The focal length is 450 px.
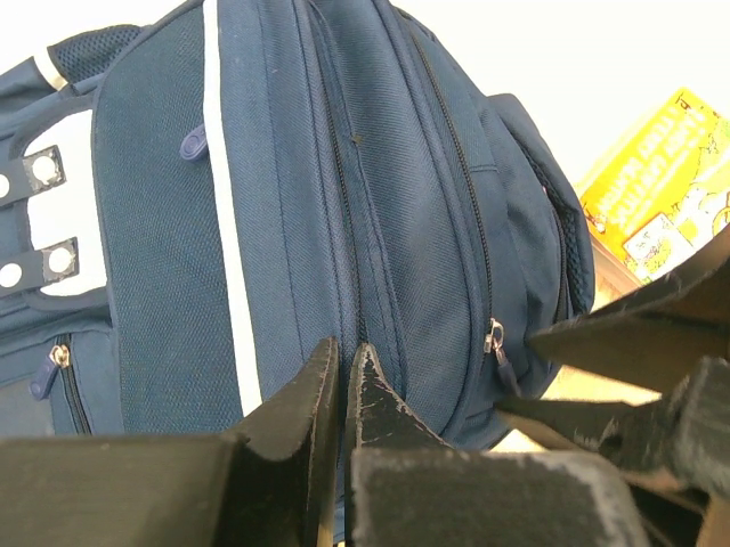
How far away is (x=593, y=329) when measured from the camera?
6.38 inches

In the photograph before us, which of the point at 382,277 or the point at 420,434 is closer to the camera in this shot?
the point at 420,434

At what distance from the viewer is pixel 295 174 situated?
16.2cm

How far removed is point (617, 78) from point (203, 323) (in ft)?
1.13

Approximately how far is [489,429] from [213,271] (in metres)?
0.14

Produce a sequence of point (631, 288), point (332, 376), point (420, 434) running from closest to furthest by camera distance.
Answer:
point (420, 434), point (332, 376), point (631, 288)

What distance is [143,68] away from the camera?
0.20 meters

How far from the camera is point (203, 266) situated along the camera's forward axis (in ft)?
0.58

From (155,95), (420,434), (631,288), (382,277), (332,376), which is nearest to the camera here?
(420,434)

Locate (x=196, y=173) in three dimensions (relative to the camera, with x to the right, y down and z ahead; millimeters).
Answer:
(-73, -43, 184)

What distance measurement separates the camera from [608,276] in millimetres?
316

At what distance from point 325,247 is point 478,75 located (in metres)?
0.26

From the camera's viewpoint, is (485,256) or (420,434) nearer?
(420,434)

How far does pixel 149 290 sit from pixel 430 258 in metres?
0.11

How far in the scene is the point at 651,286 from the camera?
14.5 centimetres

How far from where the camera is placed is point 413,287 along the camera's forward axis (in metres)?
0.17

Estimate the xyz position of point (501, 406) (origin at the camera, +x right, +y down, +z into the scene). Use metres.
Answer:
(0.052, 0.052, 0.179)

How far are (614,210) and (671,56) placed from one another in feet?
0.47

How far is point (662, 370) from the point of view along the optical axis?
157 millimetres

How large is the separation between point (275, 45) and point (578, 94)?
26.1 centimetres

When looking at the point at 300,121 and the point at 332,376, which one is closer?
the point at 332,376

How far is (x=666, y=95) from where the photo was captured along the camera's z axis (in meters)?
0.33

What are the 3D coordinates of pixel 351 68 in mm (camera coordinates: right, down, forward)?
(-8, -83, 176)
